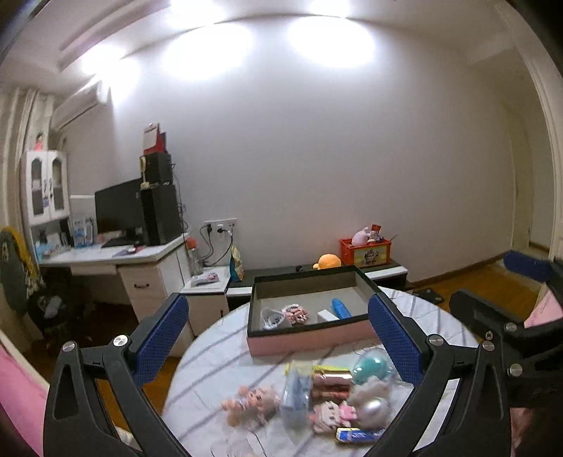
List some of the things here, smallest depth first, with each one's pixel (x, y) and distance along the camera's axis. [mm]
- clear plastic bag: [294, 405], 190 mm
- pink cartoon doll: [260, 401], 219 mm
- teal balloon: [376, 364], 256 mm
- blue bottle: [339, 308], 442 mm
- pink cardboard box: [315, 290], 560 mm
- black speaker: [158, 169], 1176 mm
- black speaker: [163, 224], 1214 mm
- orange plush toy: [327, 261], 1304 mm
- black computer monitor: [118, 207], 1313 mm
- red toy box: [373, 254], 1370 mm

